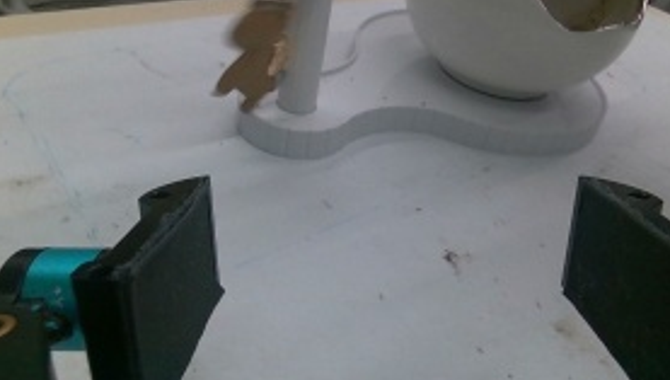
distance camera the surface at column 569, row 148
30.5cm.
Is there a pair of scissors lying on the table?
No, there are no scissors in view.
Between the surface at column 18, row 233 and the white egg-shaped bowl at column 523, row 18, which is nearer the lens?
The surface at column 18, row 233.
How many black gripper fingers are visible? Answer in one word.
Two
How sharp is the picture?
Somewhat soft and slightly blurry
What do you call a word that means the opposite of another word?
An antonym
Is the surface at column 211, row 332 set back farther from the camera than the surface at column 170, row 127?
No.
